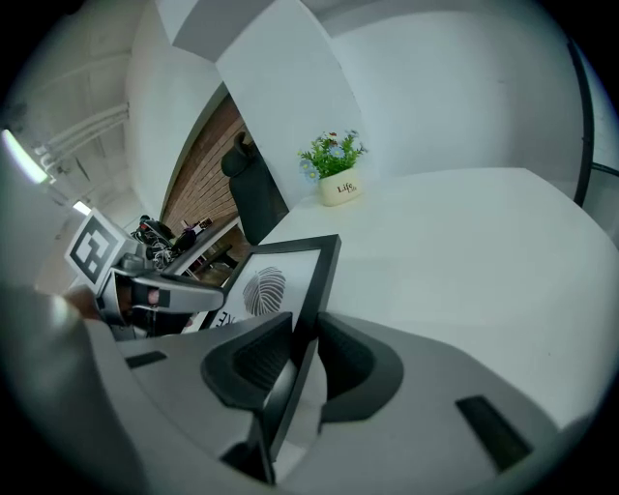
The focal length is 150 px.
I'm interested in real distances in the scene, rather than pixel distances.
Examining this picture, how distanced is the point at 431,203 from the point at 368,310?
0.24m

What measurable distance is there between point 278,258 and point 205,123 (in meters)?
1.13

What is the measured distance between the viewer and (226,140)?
769 millimetres

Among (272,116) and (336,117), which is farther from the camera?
(272,116)

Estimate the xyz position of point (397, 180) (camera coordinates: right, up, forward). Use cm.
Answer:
(25.4, 18.1, 36.9)

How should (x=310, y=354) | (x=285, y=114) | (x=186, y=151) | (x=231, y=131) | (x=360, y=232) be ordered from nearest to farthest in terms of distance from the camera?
(x=310, y=354)
(x=360, y=232)
(x=285, y=114)
(x=231, y=131)
(x=186, y=151)

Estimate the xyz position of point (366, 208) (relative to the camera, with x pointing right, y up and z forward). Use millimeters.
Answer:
(127, 77, 310)

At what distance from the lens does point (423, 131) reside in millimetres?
287

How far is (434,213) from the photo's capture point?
0.21 m

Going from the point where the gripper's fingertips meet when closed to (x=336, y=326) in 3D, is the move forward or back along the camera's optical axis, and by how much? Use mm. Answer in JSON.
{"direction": "back", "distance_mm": 23}

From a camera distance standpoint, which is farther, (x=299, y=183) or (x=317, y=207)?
(x=299, y=183)

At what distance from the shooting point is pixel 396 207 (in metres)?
0.27

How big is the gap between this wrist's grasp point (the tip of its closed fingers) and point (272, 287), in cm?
5.1

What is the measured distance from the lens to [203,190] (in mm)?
1234

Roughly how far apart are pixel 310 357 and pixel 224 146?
46.27 inches

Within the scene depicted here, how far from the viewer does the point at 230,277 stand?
0.582 ft

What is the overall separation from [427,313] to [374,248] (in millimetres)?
114

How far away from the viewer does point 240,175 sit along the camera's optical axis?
73.9cm

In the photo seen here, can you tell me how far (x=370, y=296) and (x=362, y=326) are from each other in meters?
0.08

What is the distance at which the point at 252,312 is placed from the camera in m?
0.14

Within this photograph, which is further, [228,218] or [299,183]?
[228,218]

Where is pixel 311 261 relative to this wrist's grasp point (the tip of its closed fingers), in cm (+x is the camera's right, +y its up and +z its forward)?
(1.0, 3.4, 4.0)

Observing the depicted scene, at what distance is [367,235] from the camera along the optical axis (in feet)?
0.78

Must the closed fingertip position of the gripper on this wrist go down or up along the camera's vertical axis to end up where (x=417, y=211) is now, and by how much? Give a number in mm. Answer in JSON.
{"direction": "up", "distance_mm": 111}

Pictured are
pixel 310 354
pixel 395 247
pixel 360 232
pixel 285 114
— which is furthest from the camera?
pixel 285 114

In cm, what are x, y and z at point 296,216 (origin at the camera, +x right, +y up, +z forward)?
(-3.9, 8.1, 43.6)

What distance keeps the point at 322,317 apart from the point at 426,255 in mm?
155
